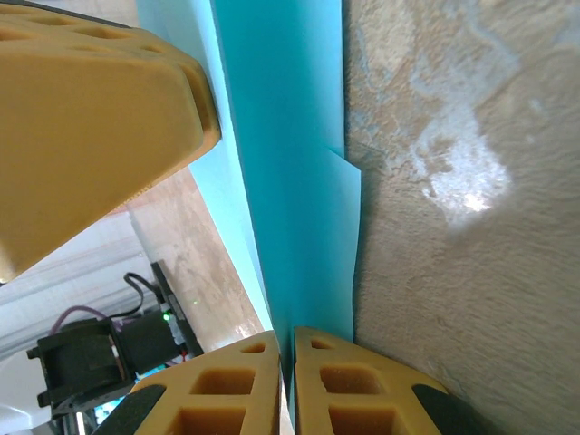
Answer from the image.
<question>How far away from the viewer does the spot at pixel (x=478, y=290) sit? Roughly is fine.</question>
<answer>Maybe 0.05 m.</answer>
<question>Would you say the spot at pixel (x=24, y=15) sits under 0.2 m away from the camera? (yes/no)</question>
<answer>Yes</answer>
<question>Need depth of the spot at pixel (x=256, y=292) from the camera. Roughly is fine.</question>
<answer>Somewhere near 0.14 m.</answer>
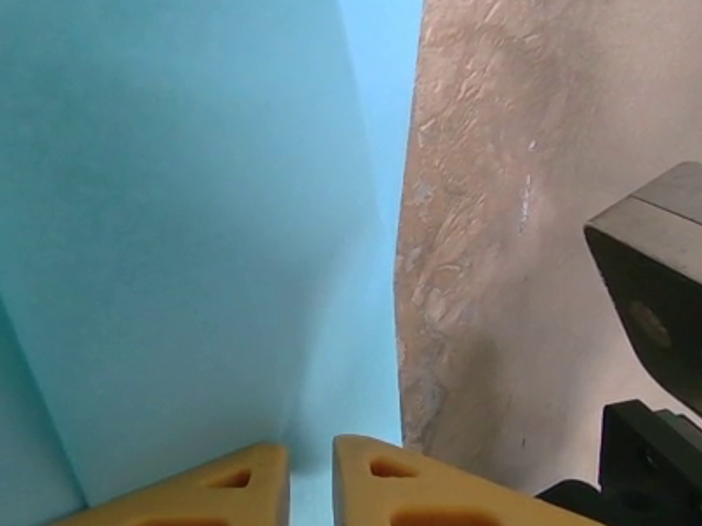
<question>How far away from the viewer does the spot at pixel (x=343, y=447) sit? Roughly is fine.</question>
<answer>Maybe 0.09 m.</answer>
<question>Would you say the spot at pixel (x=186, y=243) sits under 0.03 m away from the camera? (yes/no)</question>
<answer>No</answer>
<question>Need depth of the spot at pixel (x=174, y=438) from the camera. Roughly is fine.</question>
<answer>Somewhere near 0.08 m.</answer>
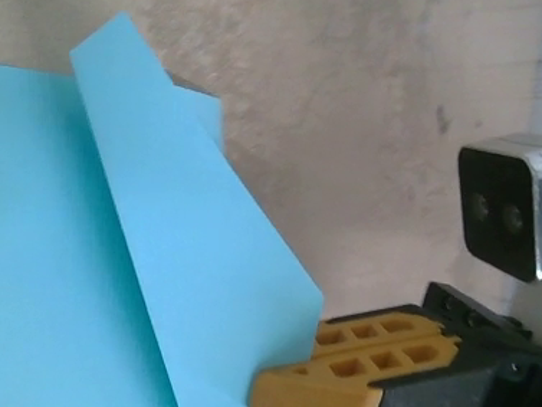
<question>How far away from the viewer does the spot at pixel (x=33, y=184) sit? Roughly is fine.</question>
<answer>Maybe 0.14 m.</answer>
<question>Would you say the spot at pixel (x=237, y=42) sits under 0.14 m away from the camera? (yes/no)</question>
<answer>No</answer>
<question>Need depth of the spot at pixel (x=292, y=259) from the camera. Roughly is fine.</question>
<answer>Somewhere near 0.17 m.</answer>
